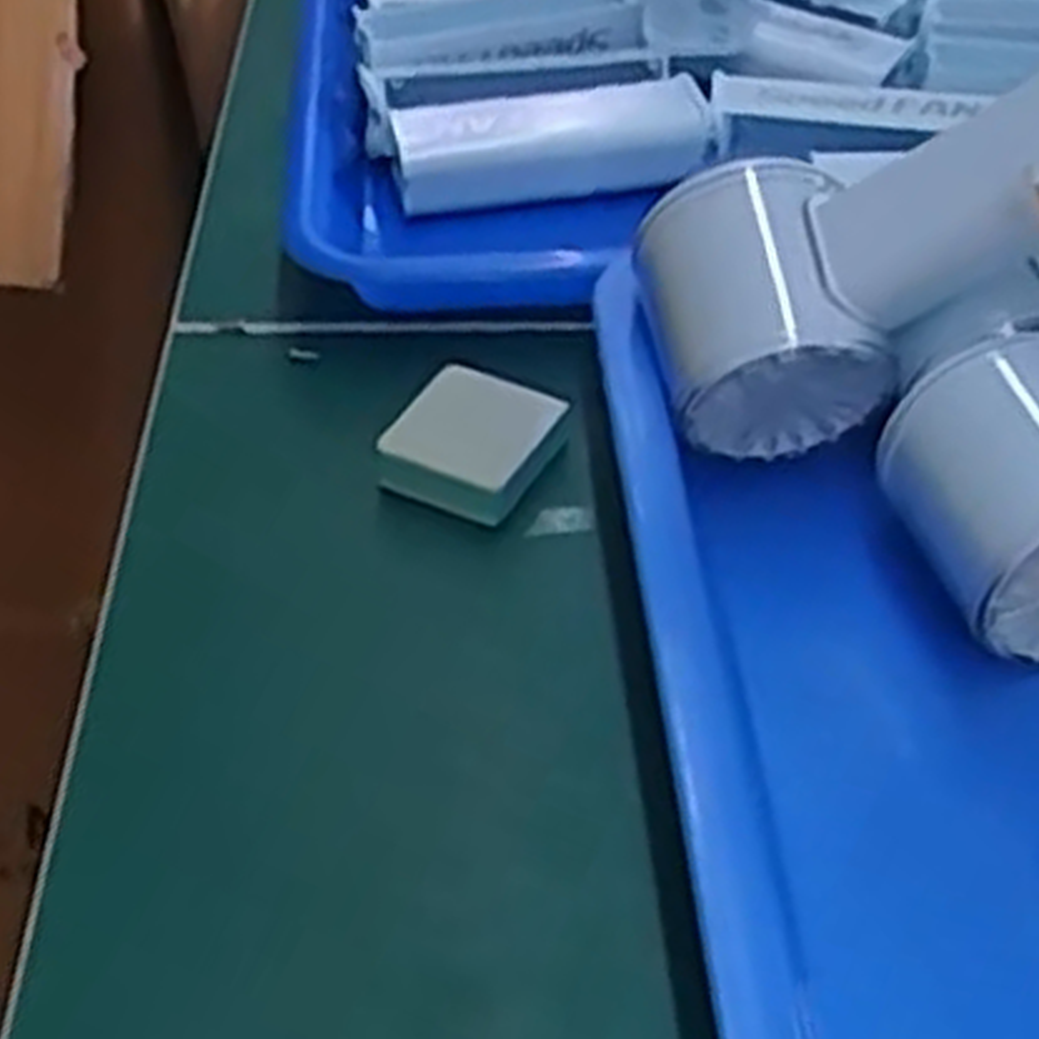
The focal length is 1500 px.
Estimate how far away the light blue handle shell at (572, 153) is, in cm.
47.4
